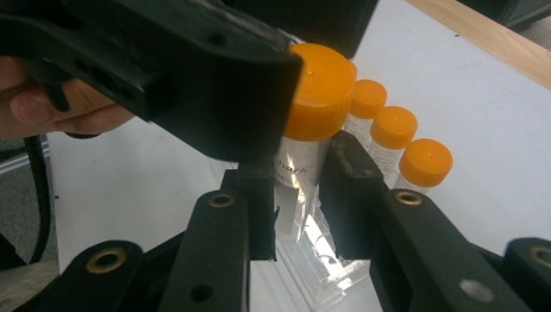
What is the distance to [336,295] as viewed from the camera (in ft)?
0.698

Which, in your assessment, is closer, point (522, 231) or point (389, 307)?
point (389, 307)

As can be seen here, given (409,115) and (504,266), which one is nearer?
(504,266)

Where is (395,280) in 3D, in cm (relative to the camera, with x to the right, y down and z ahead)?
(2.7, 2.8, 6.8)

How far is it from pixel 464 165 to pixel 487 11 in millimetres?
1318

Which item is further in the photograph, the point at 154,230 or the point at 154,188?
the point at 154,188

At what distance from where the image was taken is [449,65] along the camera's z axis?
0.358 meters

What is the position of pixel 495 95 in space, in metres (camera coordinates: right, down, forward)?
(0.237, -0.065, 0.325)

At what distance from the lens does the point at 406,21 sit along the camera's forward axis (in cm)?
41.4

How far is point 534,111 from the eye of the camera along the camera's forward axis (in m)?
0.310

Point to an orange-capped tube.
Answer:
[306, 122]

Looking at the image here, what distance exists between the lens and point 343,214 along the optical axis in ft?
0.264

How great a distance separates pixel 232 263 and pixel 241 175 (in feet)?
0.084

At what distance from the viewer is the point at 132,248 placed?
0.061 metres

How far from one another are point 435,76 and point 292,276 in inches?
10.89

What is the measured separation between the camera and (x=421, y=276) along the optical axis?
0.054 meters

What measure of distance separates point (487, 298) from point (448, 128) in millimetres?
294

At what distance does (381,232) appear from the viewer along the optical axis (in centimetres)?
7.6
